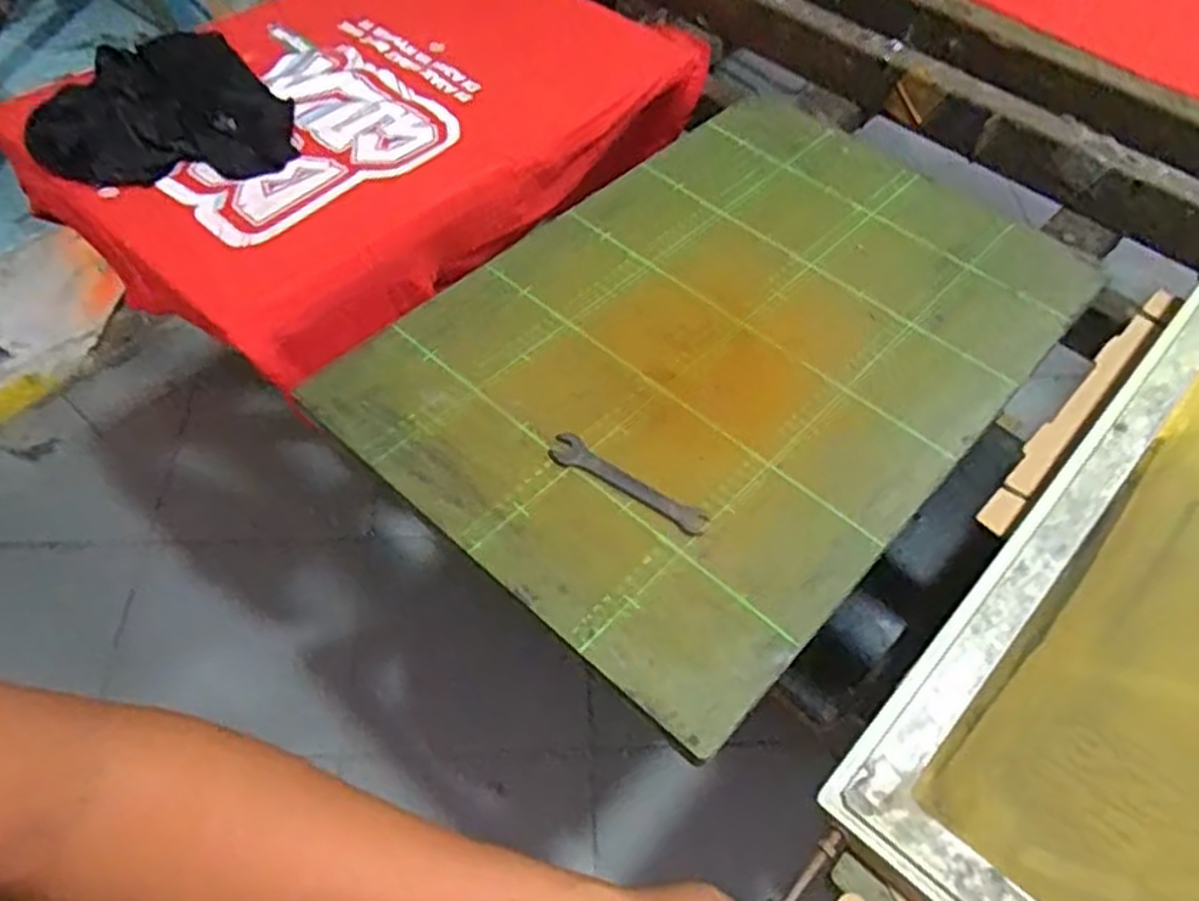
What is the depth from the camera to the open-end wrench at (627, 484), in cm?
61.6
